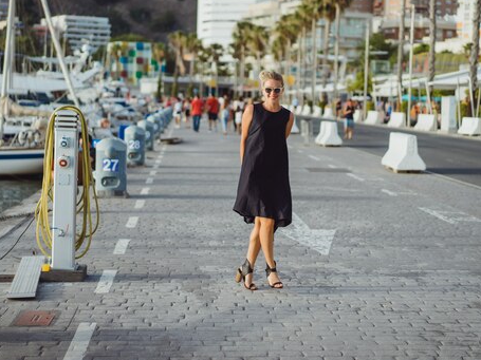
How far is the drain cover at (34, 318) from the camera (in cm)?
666.8
